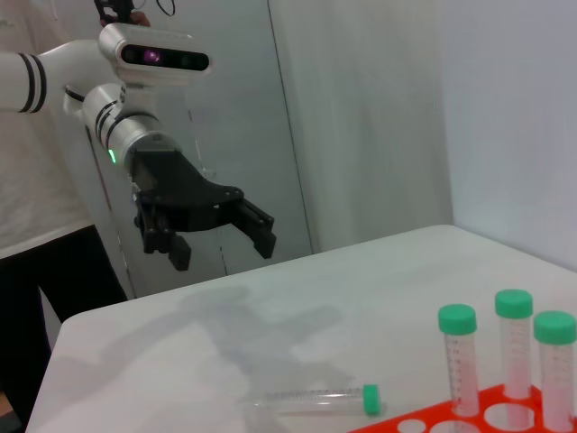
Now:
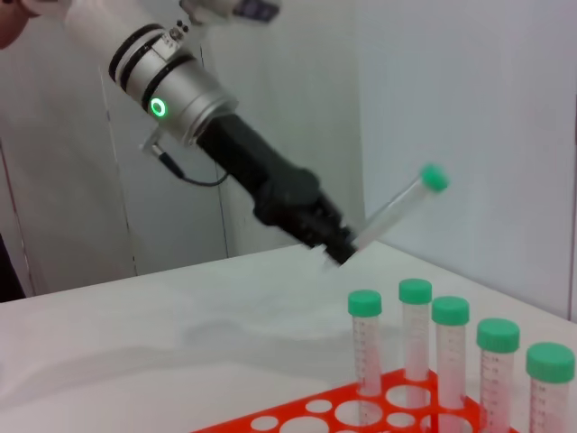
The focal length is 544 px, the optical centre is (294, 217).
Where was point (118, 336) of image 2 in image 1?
[208, 341]
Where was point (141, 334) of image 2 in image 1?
[230, 338]
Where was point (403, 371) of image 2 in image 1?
[502, 387]
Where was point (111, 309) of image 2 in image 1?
[201, 312]
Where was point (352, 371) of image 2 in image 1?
[446, 379]
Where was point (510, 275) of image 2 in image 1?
out of view
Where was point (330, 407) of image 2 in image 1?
[424, 428]
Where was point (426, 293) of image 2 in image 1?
[527, 306]
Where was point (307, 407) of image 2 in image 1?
[399, 427]
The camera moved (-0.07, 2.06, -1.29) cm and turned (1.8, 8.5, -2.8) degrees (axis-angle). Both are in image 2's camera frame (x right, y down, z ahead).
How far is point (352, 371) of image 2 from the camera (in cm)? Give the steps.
Match in image 1: (446, 379)
Lens distortion: small
With the camera's turn undone = (446, 379) rotated by (-1.8, -8.5, 2.8) degrees = (355, 398)
Parallax in y = 398 - 371 = 27 px
Pixels from centre = 398 - 217 = 181 px
Depth = (focal length * move down - pixels from centre * move ahead) / parallax = (544 * 2.06 - 181 * (-1.29)) / 27 = (1120.64 - (-233.49)) / 27 = 1354.13 / 27 = 50.2 cm
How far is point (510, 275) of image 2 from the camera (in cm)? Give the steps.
Match in image 1: out of view, so can't triangulate
Depth ~ 65.7 cm
